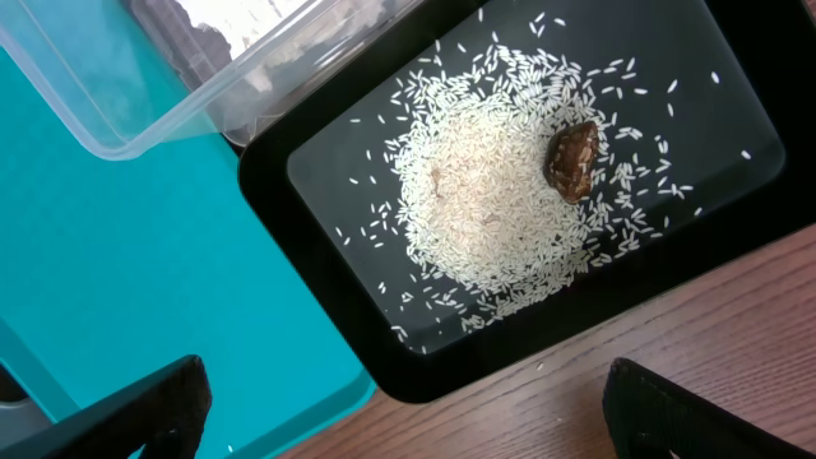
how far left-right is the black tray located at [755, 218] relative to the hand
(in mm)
184 right

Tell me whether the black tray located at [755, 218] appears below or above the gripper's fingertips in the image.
above

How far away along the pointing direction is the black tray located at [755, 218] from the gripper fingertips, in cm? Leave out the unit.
12.7

